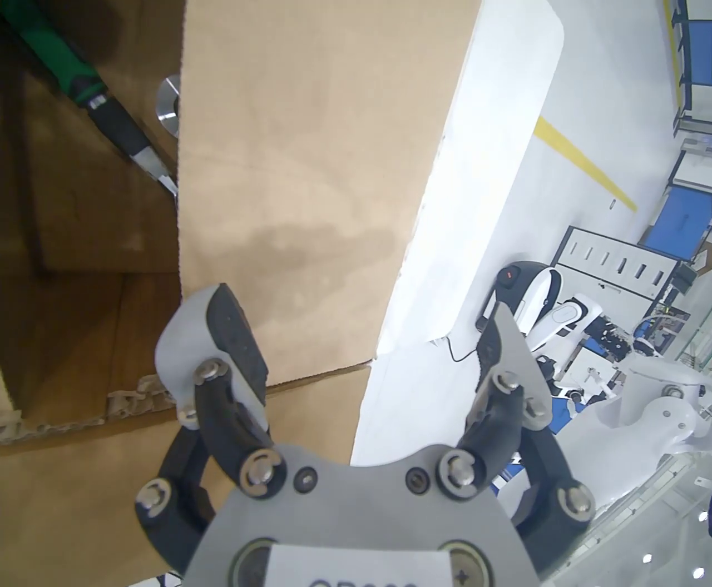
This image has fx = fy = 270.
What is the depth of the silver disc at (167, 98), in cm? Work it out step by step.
Physical size ≈ 3.1 cm
Endpoints: (166, 130), (168, 76)
Size in the image = √((168 - 166)² + (130 - 76)²) = 54 px
Depth = focal length · physical size / size in the image = 270 · 3.1 / 54 = 15.5 cm
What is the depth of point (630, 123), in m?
2.32
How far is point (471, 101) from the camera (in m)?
0.35
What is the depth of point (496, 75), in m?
0.35
